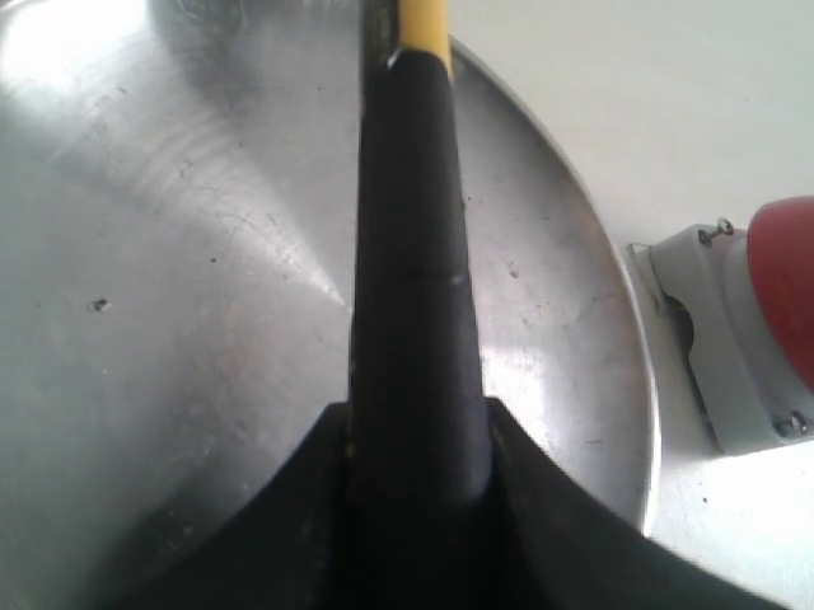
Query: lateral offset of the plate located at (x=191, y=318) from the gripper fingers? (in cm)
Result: Left by 5.0 cm
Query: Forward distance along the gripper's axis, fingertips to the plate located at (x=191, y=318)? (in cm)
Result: 2.9 cm
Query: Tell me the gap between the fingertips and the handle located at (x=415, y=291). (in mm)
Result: 40 mm
